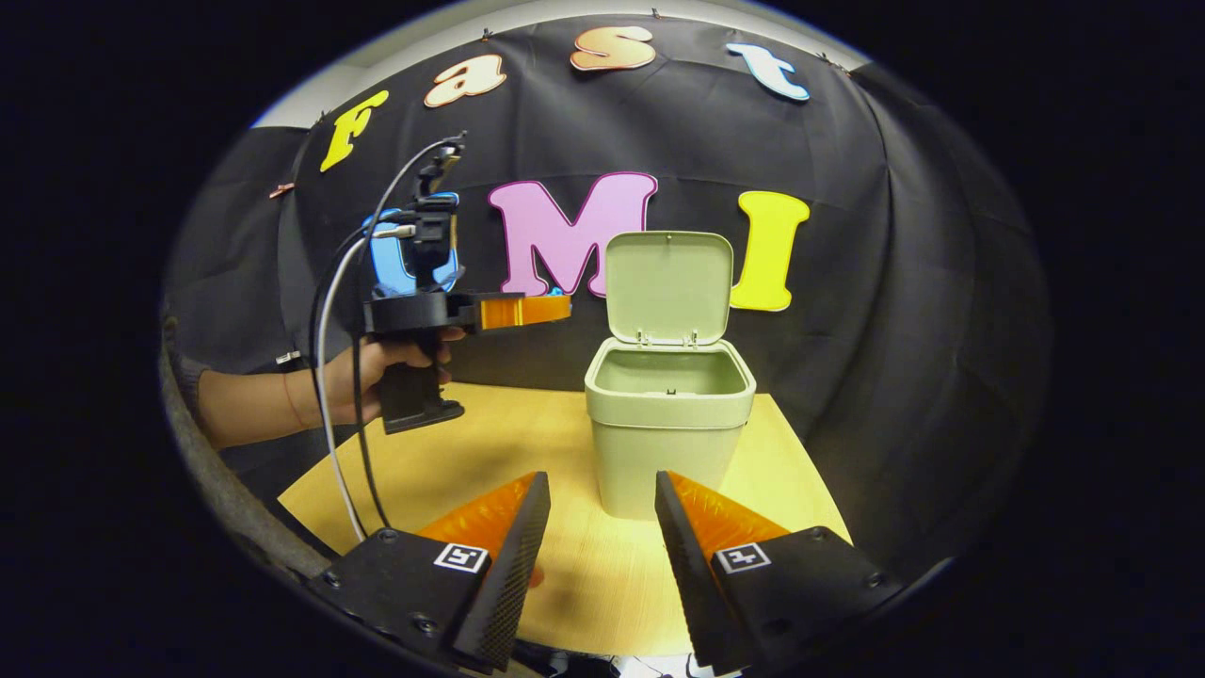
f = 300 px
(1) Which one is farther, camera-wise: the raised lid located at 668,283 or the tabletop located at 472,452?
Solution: the tabletop
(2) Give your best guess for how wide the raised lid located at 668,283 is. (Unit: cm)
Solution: Best guess: 18.9 centimeters.
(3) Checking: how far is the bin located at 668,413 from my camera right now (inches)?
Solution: 12.4 inches.
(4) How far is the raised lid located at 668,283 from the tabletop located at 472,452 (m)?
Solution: About 0.545 meters.
